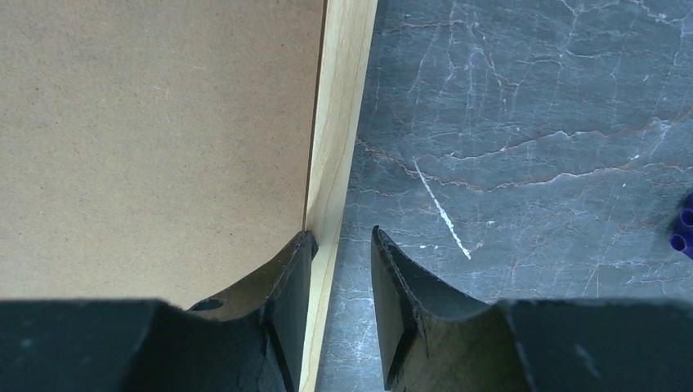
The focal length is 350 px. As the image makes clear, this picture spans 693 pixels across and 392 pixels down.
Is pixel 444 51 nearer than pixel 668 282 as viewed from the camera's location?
Yes

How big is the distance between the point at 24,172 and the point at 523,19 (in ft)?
0.657

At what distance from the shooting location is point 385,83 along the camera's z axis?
0.136 metres

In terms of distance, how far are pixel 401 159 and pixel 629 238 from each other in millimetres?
136

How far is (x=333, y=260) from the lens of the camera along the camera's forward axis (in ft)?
0.539

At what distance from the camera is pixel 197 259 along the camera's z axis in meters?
0.168

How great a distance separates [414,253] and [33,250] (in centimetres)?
17.9

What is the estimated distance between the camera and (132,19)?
0.376 ft

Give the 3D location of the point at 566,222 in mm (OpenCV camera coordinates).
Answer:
(112, 13, 177)

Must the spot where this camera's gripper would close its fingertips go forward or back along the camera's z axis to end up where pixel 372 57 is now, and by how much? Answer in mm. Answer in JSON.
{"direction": "back", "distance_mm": 19}

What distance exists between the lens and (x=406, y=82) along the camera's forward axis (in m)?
0.136

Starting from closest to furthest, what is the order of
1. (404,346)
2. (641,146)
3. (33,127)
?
(404,346)
(33,127)
(641,146)

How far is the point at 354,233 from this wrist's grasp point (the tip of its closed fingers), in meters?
0.024

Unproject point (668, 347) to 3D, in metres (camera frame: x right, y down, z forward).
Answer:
(0.029, 0.013, 0.031)

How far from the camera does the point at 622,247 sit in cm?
18.8

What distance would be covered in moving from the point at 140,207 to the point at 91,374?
0.139 meters

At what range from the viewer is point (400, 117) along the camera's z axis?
0.143 meters

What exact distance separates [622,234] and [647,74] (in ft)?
0.279

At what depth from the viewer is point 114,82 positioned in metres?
0.124

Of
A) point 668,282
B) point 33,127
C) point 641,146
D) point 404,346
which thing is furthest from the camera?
point 668,282

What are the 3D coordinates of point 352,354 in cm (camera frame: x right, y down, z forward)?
(0.5, 10.0, 22.3)

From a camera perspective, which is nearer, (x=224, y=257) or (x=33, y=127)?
(x=33, y=127)

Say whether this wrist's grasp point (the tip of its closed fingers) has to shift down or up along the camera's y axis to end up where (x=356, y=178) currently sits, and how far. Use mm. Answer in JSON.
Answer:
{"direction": "up", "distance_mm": 25}

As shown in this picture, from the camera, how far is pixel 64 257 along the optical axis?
0.163m

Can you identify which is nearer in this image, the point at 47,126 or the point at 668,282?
the point at 47,126

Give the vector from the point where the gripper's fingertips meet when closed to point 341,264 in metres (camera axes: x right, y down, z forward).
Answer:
(0.000, 0.018, 0.033)

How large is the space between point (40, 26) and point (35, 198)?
0.234 feet
